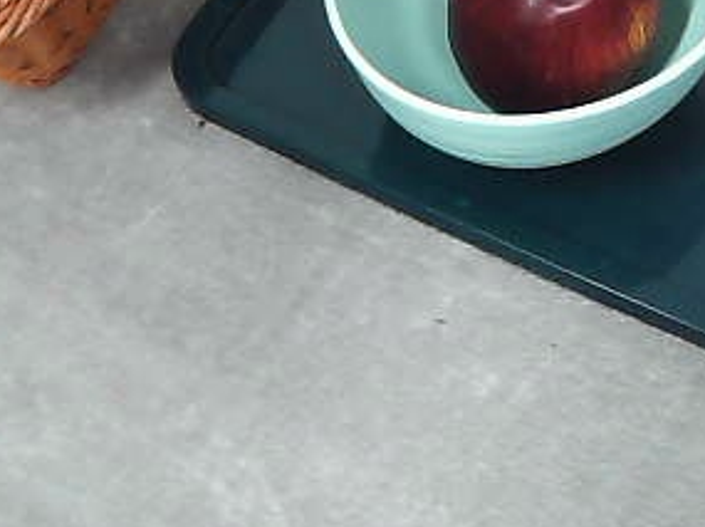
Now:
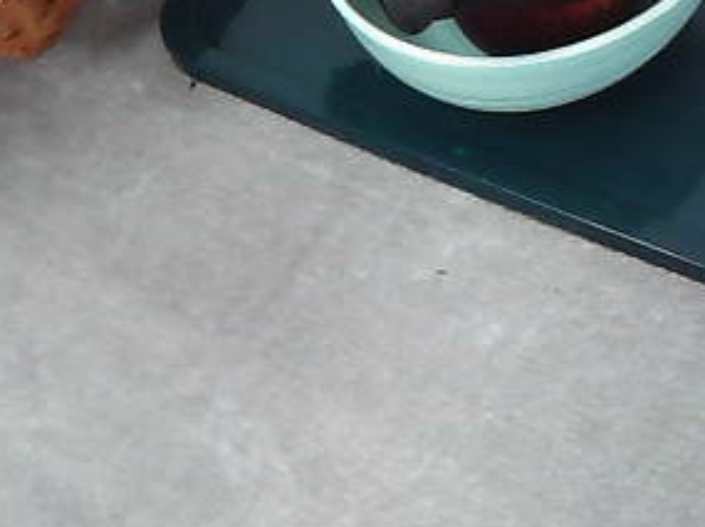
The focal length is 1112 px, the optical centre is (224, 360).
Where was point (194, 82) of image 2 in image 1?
[202, 122]
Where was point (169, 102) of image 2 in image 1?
[177, 140]
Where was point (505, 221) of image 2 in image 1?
[505, 274]
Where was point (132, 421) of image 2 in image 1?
[127, 454]
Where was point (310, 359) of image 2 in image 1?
[307, 401]
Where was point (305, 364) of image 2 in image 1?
[302, 406]
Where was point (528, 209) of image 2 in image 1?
[527, 263]
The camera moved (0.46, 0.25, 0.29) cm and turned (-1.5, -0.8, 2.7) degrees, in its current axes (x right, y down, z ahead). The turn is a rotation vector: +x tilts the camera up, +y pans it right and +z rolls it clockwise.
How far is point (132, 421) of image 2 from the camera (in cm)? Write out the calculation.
Same point in image 1: (127, 454)
Lens distortion: small
With the camera's turn undone = (127, 454) rotated by (1.5, 0.8, -2.7) degrees = (147, 429)
Disparity in x = 147 − 132 = 15 px
Pixels from centre = 147 − 224 = -77 px
Depth = (focal length × move right − pixels from centre × move ahead) / disparity = (1112 × 0.46 − (-77) × 0.29) / 15 = (511.52 − (-22.33)) / 15 = 533.85 / 15 = 35.6 cm
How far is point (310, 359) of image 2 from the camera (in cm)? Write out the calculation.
Same point in image 1: (307, 401)
Lens distortion: small
With the camera's turn undone = (307, 401) rotated by (1.5, 0.8, -2.7) degrees = (324, 368)
Disparity in x = 324 − 310 = 14 px
Pixels from centre = 324 − 224 = 100 px
Depth = (focal length × move right − pixels from centre × move ahead) / disparity = (1112 × 0.46 − 100 × 0.29) / 14 = (511.52 − 29) / 14 = 482.52 / 14 = 34.5 cm
